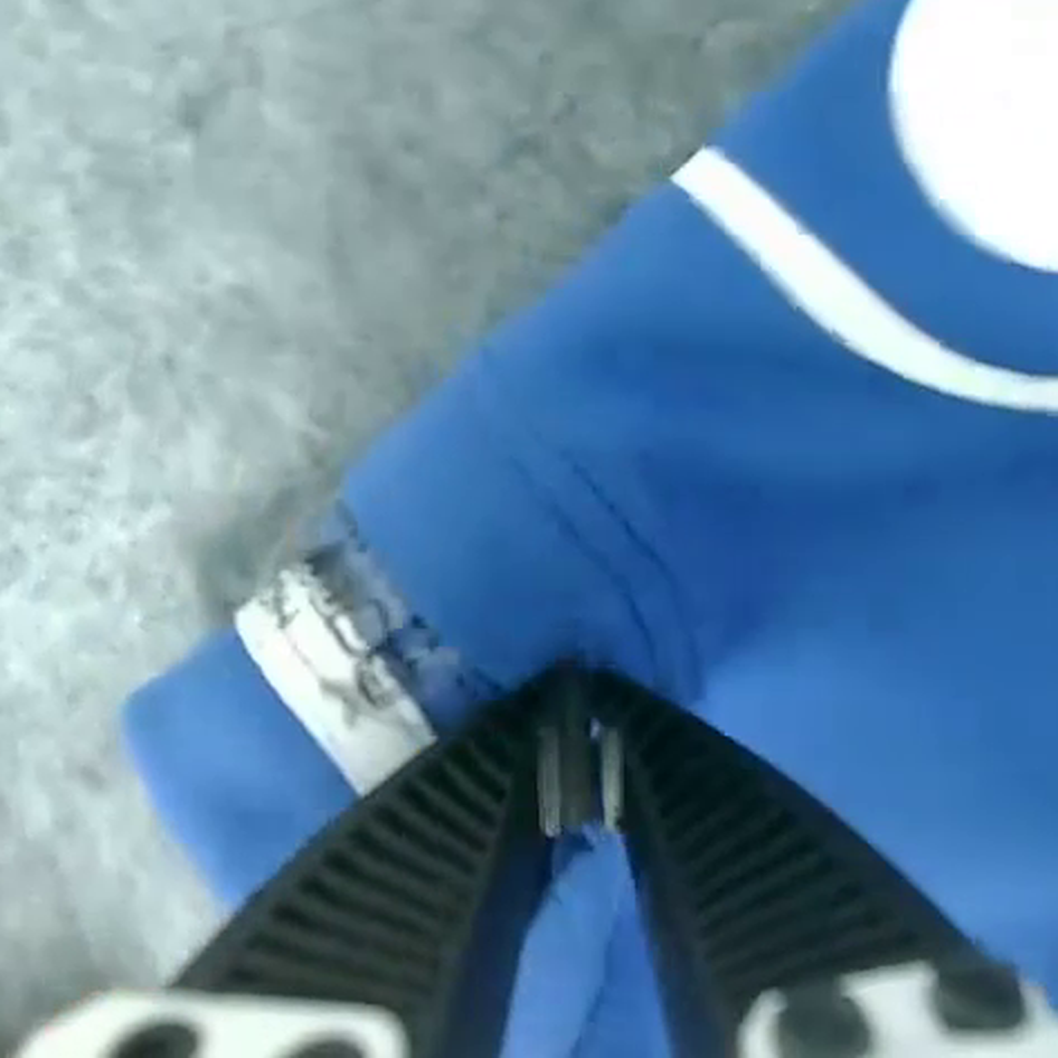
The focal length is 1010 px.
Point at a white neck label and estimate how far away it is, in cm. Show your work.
Position in the image: (329, 658)
Edges: (291, 710), (379, 637)
Apparent span = √((379 − 291)² + (710 − 637)²) = 114 px
Physical span ≈ 1.3 cm
Distance = focal length × physical span / apparent span = 1010 × 1.3 / 114 = 11.5 cm
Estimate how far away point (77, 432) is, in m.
0.128
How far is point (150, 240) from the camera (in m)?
0.121
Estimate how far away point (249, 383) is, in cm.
12.5
